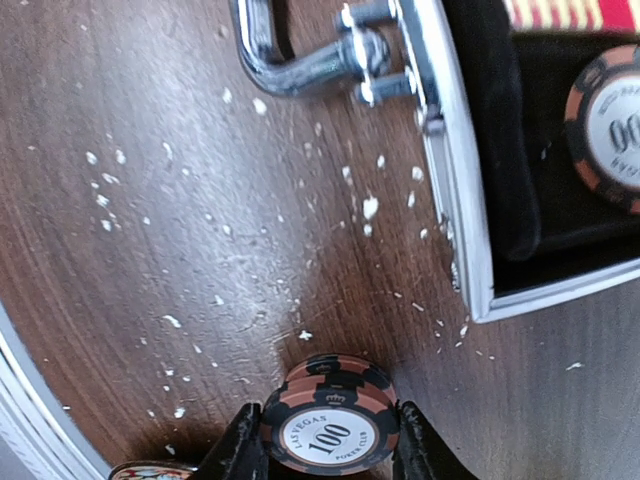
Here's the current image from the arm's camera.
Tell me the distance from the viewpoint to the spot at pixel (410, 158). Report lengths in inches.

The camera is 3.4 inches from the spot at pixel (410, 158).

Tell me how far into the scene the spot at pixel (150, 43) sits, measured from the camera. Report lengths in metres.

Around 0.081 metres.

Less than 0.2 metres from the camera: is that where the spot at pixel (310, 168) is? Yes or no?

Yes

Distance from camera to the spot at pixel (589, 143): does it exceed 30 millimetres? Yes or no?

Yes

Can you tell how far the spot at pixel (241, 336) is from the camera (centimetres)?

Close to 10.5 centimetres.

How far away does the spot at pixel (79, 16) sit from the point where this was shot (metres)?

I'd say 0.079 metres.

